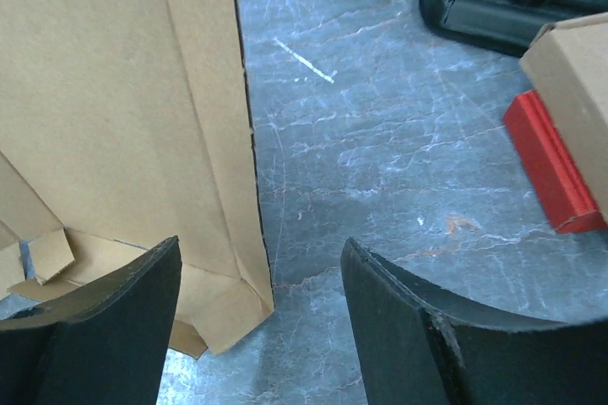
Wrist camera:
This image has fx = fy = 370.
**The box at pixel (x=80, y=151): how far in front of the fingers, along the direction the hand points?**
4.3 cm.

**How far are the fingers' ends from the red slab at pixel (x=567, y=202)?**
16.8 cm.

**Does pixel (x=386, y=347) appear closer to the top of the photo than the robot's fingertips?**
No.

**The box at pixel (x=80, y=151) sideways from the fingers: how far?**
8.3 cm to the left.

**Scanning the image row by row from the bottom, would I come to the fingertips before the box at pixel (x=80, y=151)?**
Yes.

